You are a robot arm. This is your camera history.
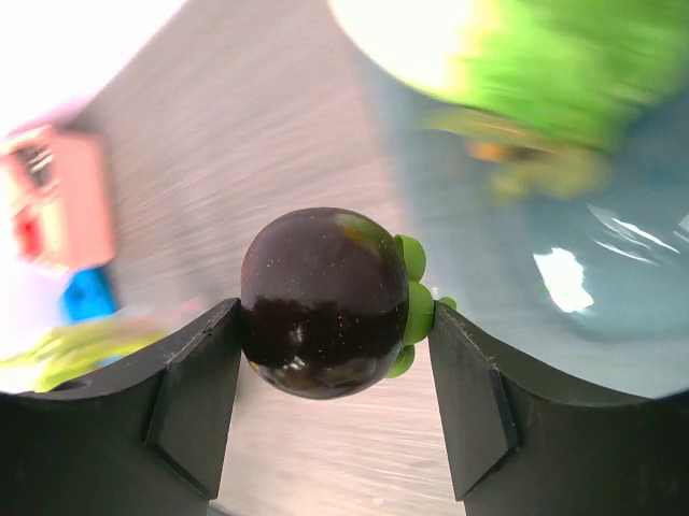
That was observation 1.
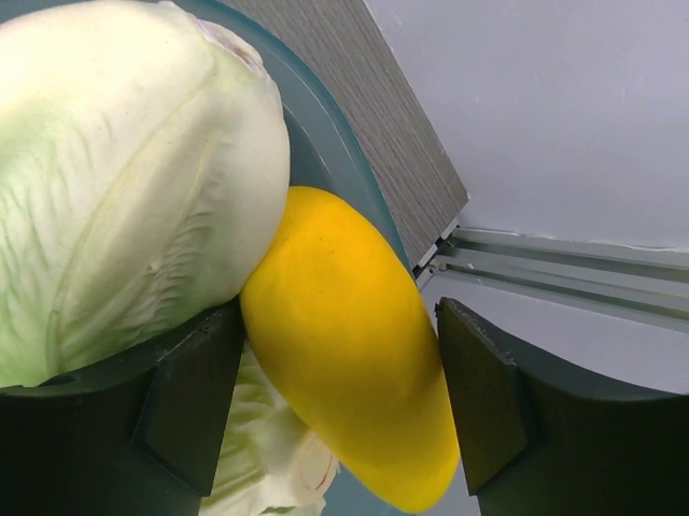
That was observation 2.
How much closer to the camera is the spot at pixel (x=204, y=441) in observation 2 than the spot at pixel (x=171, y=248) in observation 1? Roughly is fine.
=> 517 millimetres
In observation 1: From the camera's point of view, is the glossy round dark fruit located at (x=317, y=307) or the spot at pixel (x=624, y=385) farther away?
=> The spot at pixel (x=624, y=385)
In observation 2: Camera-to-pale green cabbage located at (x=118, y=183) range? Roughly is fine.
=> 87 millimetres
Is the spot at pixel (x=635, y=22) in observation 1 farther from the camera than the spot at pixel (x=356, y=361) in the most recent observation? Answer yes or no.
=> Yes
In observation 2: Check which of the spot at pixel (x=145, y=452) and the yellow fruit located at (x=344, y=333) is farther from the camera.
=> The yellow fruit located at (x=344, y=333)
